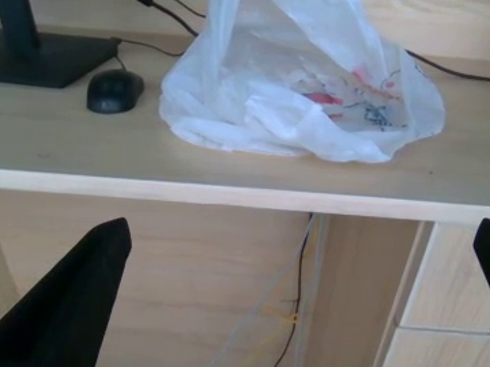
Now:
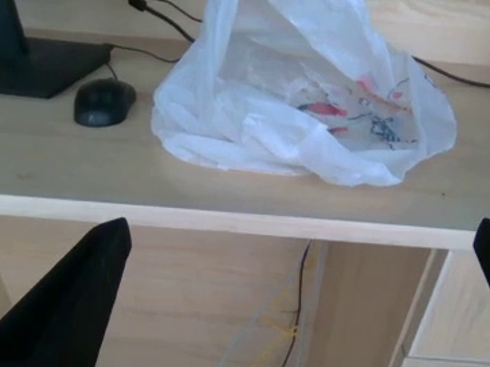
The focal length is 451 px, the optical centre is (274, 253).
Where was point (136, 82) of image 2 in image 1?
[144, 73]
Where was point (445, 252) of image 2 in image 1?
[432, 223]
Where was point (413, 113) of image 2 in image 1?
[403, 100]
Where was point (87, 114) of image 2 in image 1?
[100, 102]
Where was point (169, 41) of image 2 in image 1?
[175, 36]
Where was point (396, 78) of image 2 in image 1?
[389, 69]
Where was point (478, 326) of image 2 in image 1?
[464, 297]
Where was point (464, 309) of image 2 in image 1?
[451, 280]
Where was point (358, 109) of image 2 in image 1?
[353, 98]
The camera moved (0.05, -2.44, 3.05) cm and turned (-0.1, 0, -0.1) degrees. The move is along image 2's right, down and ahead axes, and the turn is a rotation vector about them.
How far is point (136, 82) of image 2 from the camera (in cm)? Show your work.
Match in image 1: (144, 73)
Lens distortion: small
With the camera's turn undone = (144, 73) rotated by (0.1, 0, 0.1) degrees = (144, 72)
Shift in y = 72 − 82 = -10 px
Pixels from centre = 72 − 253 = -181 px
Depth = (focal length × move down − pixels from centre × move ahead) ÷ shift = (451 × (-2.44) − (-181) × 3.05) ÷ (-10) = (-1100.44 − (-552.05)) ÷ (-10) = -548.39 ÷ (-10) = 54.8 cm
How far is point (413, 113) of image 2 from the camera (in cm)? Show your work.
Match in image 1: (403, 100)
Lens distortion: small
With the camera's turn undone = (403, 100) rotated by (0.1, 0, 0.1) degrees = (403, 99)
Shift in y = 99 − 113 = -14 px
Pixels from centre = 99 − 253 = -154 px
Depth = (focal length × move down − pixels from centre × move ahead) ÷ shift = (451 × (-2.44) − (-154) × 3.05) ÷ (-14) = (-1100.44 − (-469.7)) ÷ (-14) = -630.74 ÷ (-14) = 45.1 cm
